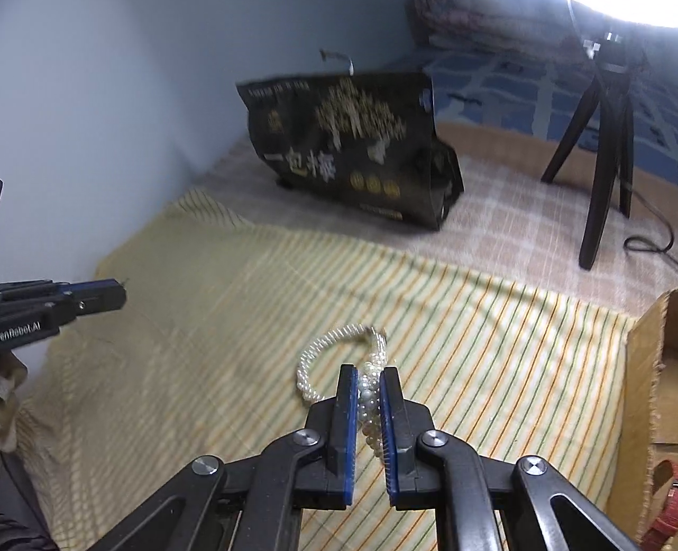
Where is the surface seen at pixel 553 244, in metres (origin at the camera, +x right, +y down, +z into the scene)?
(0.194, -0.030, 0.248)

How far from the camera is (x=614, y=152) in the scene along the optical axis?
0.579 ft

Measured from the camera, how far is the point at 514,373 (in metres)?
0.189

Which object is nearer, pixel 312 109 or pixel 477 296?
pixel 477 296

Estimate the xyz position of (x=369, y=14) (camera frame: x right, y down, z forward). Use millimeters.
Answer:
(65, -689, 652)

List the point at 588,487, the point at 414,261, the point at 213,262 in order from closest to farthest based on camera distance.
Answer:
the point at 588,487 → the point at 414,261 → the point at 213,262

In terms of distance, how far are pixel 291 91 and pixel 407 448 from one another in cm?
31.1

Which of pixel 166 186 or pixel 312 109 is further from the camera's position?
pixel 166 186

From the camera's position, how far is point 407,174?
0.847 ft

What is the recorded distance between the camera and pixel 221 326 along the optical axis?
279 millimetres

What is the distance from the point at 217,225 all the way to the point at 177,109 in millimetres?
232

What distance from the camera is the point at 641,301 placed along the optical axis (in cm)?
18.6

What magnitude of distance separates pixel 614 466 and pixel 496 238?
0.215 m

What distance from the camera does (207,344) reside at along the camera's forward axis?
270mm

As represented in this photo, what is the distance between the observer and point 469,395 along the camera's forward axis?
189 mm

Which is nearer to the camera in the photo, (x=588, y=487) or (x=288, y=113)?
(x=588, y=487)

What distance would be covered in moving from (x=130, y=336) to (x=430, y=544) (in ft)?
1.113

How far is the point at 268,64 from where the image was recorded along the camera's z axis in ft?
1.684

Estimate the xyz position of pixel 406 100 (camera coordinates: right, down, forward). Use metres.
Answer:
(0.049, -0.132, 0.216)

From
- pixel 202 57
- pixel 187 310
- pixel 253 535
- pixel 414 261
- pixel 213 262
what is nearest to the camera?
pixel 253 535

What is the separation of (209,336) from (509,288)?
0.842 feet

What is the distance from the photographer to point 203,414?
228mm
